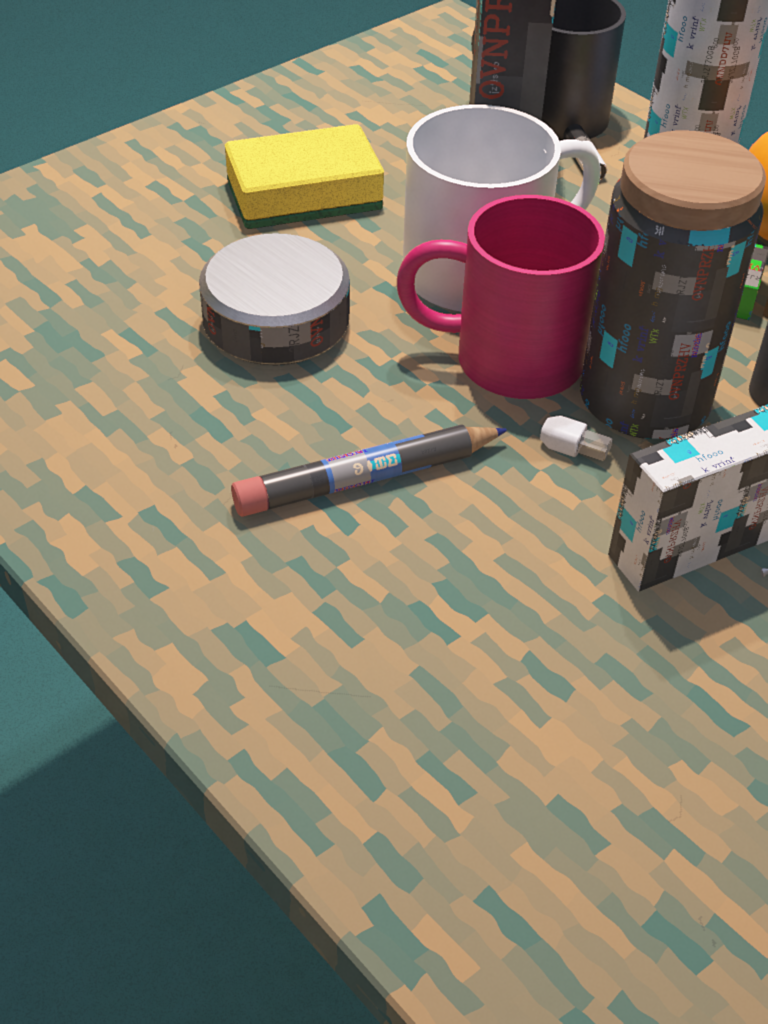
1. What is the distance between the camera and the mug at [514, 306], in cm? Just the number.
69
2. Compared with the marker at [359, 468], is pixel [339, 201] closer to the camera? True or false?
False.
3. From this vantage point, how far off is the sponge at [304, 176], in cm? Just the number.
83
4. Find the depth of pixel [670, 801]. Measure in cm. Just the number.
56
5. From the camera, how far is the can at [275, 299], in cm? Just the number.
74
6. Check which of pixel [183, 783] and pixel [5, 507] is farther from the camera.
pixel [5, 507]
